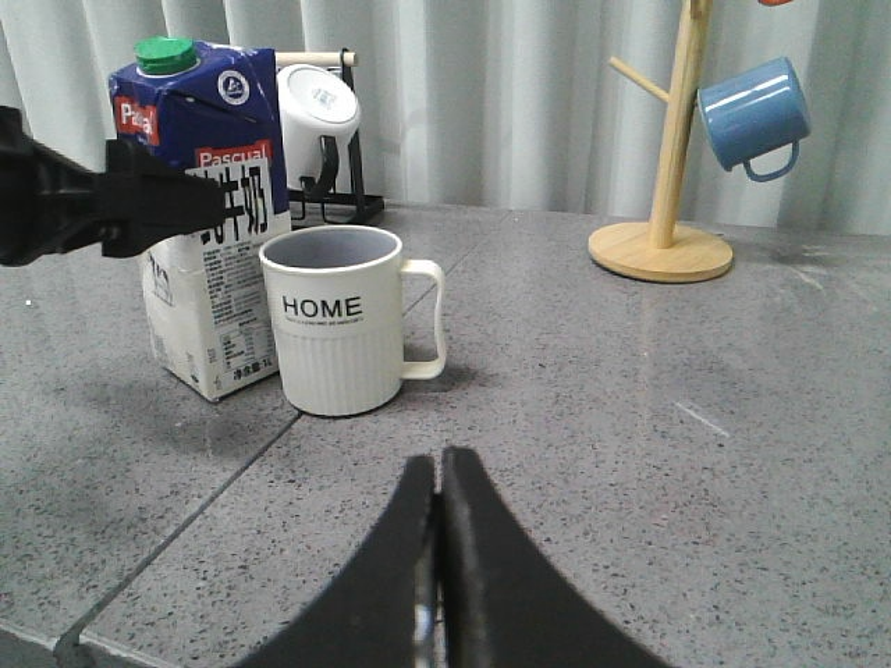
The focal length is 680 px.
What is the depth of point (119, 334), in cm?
52.1
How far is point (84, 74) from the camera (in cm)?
97.4
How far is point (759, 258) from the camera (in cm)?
63.1
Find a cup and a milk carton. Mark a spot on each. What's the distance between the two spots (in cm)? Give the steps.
Cup: pixel (332, 277), depth ≈ 36.7 cm
Milk carton: pixel (196, 100), depth ≈ 35.9 cm
Difference across the image ≈ 11.4 cm
Depth difference = 36.7 - 35.9 = 0.8 cm
Total distance = sqrt(difference across the image^2 + depth difference^2) = sqrt(11.4^2 + 0.8^2) = 11.4 cm
